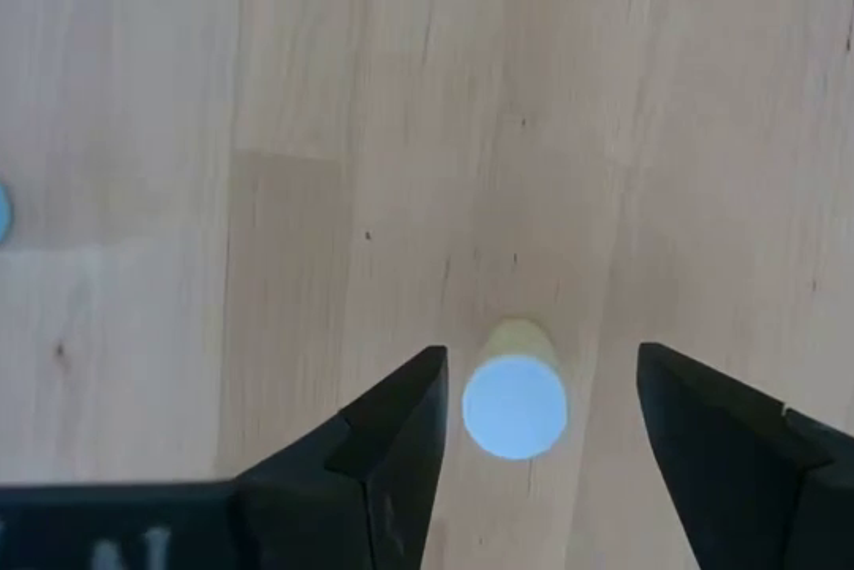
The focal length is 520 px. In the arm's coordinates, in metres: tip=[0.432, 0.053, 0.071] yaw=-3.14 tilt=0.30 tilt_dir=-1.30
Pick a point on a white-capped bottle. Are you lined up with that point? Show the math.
White-capped bottle: at (516, 406)
Going straight down, the gripper lands at: (545, 328)
Gap right in the picture ~ -0.007 m
Gap up in the picture ~ -0.013 m
Picture right, in the arm's axes = (cos(yaw), sin(yaw)) = (cos(-3.14), sin(-3.14)) = (-1.000, -0.002)
Picture up, in the arm's axes = (-sin(yaw), cos(yaw)) = (0.002, -1.000)
Move = gap right * picture right + gap up * picture up = -0.007 * (-1.000, -0.002) + (-0.013) * (0.002, -1.000) = (0.007, 0.013) m
Target = tip + move = (0.432, 0.053) + (0.007, 0.013) = (0.439, 0.066) m
Length of the move = sqrt(0.007**2 + 0.013**2) = 0.015 m
Lined up (within 0.02 m)? 0.015 < 0.02, so yes
